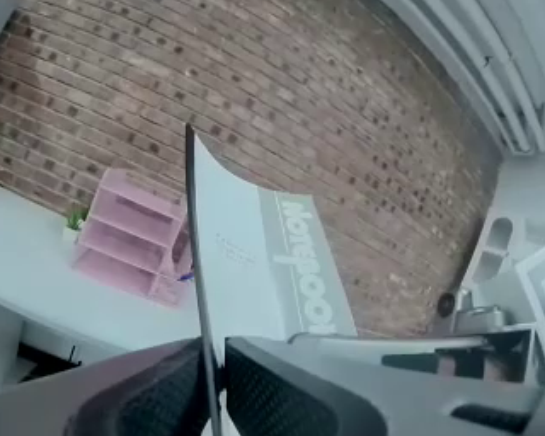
In this photo, of pixel (14,356) and pixel (375,53), the one closer to the camera is pixel (14,356).
The distance separating pixel (193,86) and pixel (375,53) is roughly 1026 millimeters.
Relative to the camera, pixel (193,86) sits at a depth of 916 millimeters.
Ranking pixel (358,45) and pixel (11,155) by depth, the farther comes out as pixel (358,45).
In this image, the depth of pixel (22,143) is roughly 662 millimeters.
Judging by eye, pixel (355,128) is 1284 millimeters from the camera.
Pixel (358,45) and pixel (22,143) are 1635 millimeters apart.
